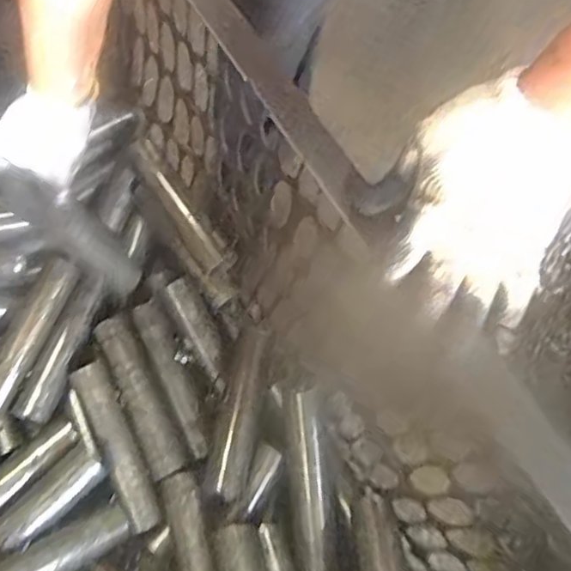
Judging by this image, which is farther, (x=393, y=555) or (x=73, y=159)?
(x=393, y=555)

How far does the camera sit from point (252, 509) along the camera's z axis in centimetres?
72.7

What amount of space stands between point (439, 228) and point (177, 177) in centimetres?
40.6

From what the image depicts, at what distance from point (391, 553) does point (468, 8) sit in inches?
40.68

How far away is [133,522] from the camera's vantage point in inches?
27.55

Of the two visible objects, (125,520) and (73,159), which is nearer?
(73,159)

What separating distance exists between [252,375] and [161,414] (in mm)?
109

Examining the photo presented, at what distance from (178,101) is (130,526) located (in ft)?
1.500

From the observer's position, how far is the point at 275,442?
2.420 ft

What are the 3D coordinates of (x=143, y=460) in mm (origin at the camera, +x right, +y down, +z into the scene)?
(-157, 188, 710)

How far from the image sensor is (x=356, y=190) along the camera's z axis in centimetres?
45.2

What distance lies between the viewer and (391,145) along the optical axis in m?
1.284

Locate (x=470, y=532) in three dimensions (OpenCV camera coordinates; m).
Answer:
(0.146, 0.202, 0.604)

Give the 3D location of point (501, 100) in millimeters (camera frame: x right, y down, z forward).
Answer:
(119, -107, 400)

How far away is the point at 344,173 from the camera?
457 mm

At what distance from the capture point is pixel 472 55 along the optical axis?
129.9 cm

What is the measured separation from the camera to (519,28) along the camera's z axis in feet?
4.272

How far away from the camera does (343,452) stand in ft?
2.449

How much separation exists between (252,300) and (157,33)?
1.028 feet

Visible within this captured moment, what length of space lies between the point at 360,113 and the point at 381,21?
177 mm
